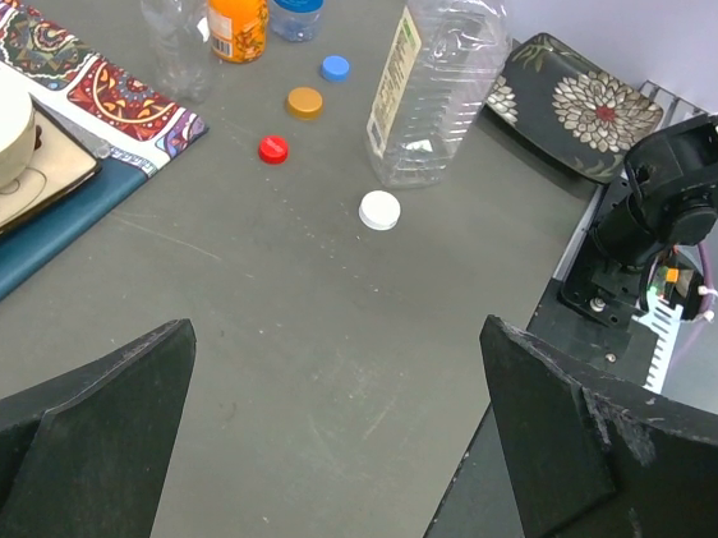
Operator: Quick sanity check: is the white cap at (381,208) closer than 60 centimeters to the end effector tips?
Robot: yes
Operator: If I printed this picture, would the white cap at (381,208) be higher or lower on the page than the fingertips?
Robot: higher
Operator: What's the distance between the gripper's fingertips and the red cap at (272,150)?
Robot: 38.6 centimeters
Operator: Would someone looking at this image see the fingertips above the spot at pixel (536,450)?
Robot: yes
